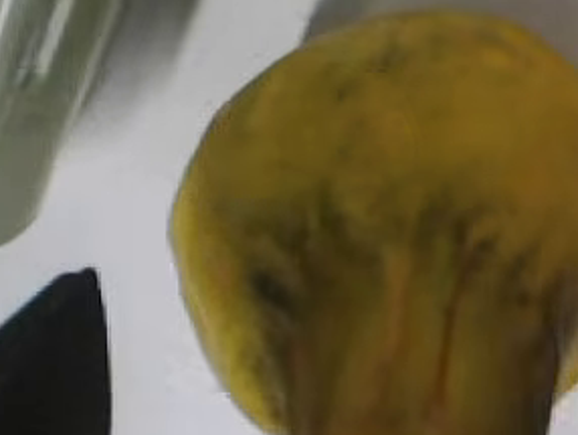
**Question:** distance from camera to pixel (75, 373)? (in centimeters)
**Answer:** 11.1 cm.

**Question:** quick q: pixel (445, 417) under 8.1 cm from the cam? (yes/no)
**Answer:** No.

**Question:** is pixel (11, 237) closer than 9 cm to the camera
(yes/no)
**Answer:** No.

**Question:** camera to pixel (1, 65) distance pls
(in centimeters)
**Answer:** 14.7 cm.

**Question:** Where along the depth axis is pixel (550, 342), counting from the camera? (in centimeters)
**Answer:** 11.9 cm.

